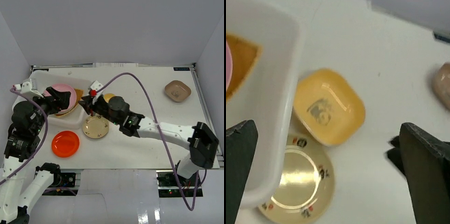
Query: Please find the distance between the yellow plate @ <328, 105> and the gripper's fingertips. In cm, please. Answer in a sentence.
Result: The yellow plate @ <328, 105> is 41.0 centimeters away.
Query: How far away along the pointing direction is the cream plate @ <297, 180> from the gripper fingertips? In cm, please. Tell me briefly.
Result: 9.9 centimeters ahead.
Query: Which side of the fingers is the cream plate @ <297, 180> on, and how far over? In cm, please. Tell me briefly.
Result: Just about 6.2 centimeters to the left.
